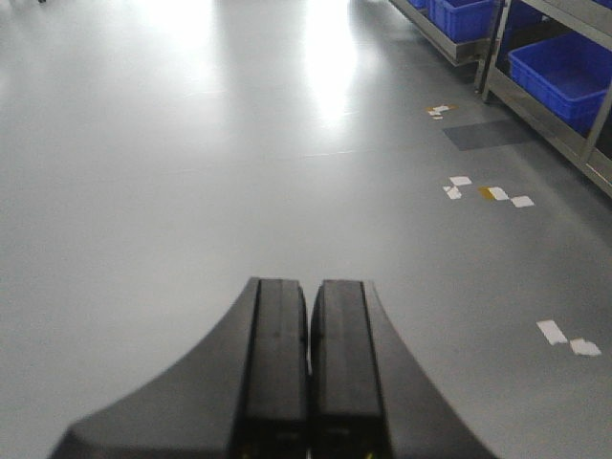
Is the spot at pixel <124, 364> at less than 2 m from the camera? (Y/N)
Y
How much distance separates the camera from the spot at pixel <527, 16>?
~2.02 m
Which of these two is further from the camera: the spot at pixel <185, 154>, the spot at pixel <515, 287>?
the spot at pixel <185, 154>
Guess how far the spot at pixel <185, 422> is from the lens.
~0.07 m
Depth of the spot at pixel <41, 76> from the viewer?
~2.33 m
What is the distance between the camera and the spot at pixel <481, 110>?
~2.09 m
